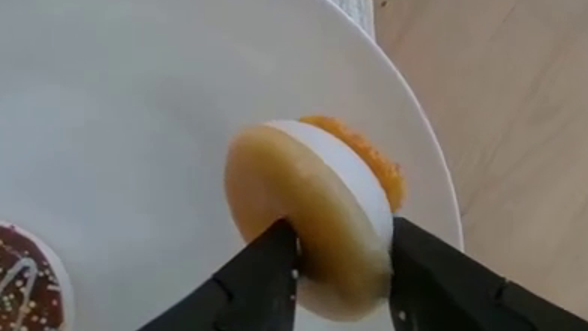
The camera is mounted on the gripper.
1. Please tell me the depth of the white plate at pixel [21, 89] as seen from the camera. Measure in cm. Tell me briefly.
Roughly 11.5 centimeters from the viewpoint.
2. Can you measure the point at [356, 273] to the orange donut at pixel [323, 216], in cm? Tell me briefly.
Just about 1.2 centimeters.
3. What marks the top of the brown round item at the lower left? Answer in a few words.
Light specks and a pale squiggle
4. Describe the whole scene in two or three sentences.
A black gripper holds a round, layered item in tan, white and orange above a large white plate. A round brown treat with light-coloured specks is partly visible at the lower left. The plate rests on a light wood-look surface.
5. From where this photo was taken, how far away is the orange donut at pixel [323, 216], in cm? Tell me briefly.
Depth: 9.0 centimeters.
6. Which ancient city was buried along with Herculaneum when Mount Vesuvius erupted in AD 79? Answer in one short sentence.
Pompeii was buried along with Herculaneum.
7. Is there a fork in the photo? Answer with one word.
No
